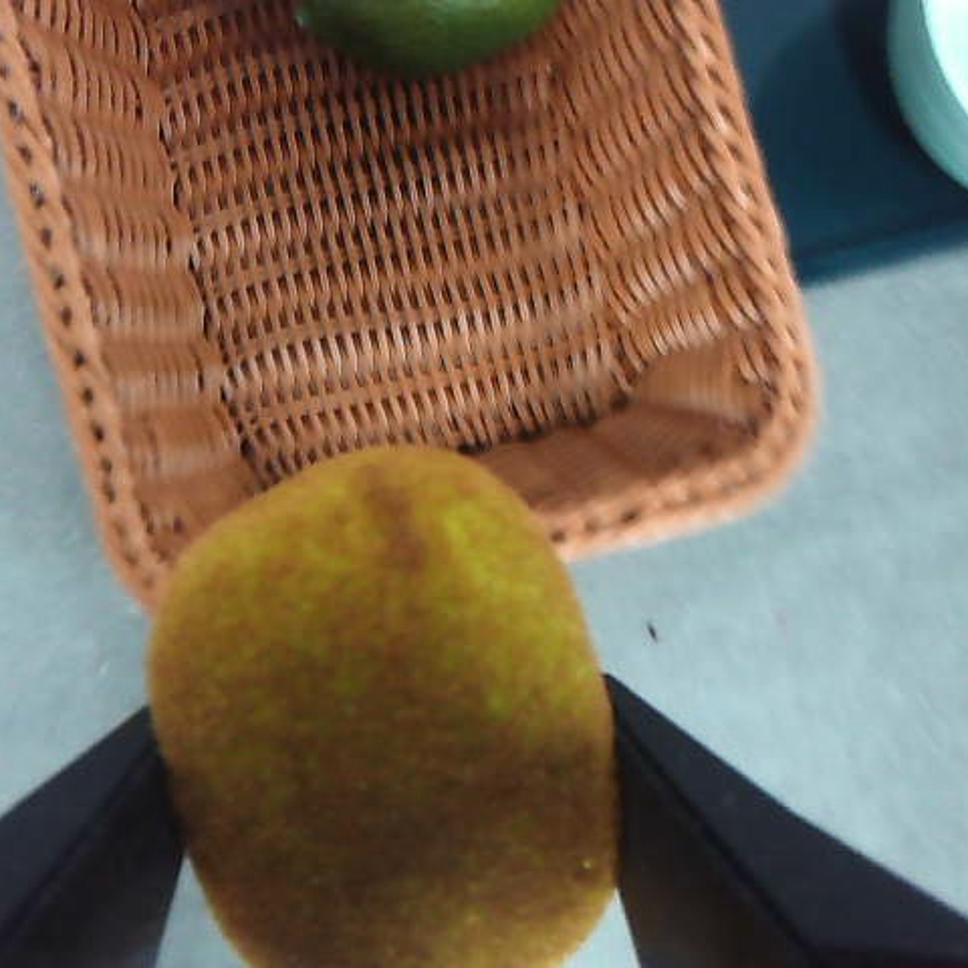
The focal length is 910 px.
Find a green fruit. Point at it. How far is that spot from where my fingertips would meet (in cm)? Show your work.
Where the fingertips would meet: at (405, 704), depth: about 12.3 cm
Green fruit: at (416, 39), depth: about 26.5 cm
Forward = object depth - fingertip depth = 26.5 - 12.3 = 14.2 cm
Right of the fingertips: about 0.4 cm
Down from the fingertips: about -15.8 cm
Straight-line distance = sqrt(forward^2 + right^2 + down^2) = sqrt(14.2^2 + 0.4^2 + (-15.8)^2) = 21.2 cm
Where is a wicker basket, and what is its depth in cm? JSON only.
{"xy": [299, 257], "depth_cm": 29.9}
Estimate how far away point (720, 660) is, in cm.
30.8
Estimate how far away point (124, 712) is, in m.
0.305
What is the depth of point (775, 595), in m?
0.309
